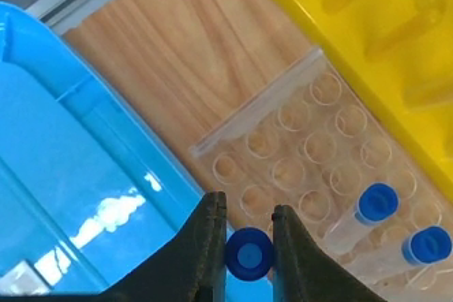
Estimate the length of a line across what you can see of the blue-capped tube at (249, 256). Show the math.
Actual span ≈ 1.2 cm
Edges: (249, 227), (249, 280)
Span in pixels = 280 − 227 = 53 px
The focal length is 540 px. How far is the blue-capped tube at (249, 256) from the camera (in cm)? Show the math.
Distance from the camera = focal length × actual span / span in pixels = 540 × 1.2 / 53 = 12.2 cm
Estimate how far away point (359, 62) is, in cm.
26.7
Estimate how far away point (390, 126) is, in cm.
27.7
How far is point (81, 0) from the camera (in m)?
0.310
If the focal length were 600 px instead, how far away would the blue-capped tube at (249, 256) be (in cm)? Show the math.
Distance from the camera = focal length × actual span / span in pixels = 600 × 1.2 / 53 = 13.6 cm
